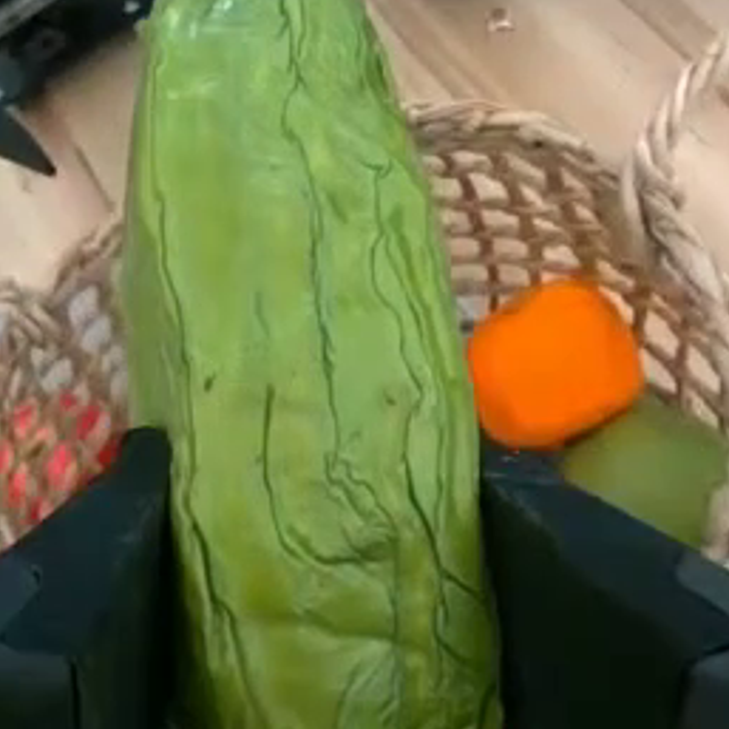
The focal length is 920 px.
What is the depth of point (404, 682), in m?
0.084
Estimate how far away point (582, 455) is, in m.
0.369
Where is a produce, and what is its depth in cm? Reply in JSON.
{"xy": [551, 347], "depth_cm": 37.5}
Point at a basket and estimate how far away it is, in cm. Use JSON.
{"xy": [551, 216], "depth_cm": 37.6}
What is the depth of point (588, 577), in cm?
7.3
